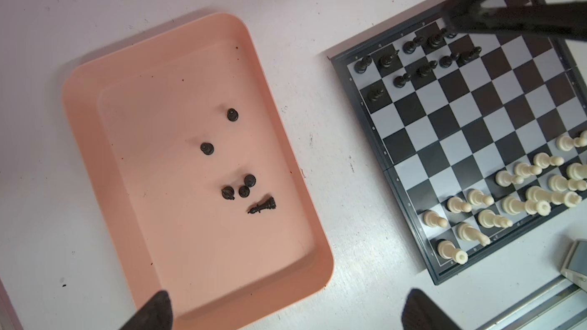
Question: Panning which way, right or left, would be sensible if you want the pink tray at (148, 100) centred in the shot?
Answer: left

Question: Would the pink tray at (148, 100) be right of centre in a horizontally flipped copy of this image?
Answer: yes

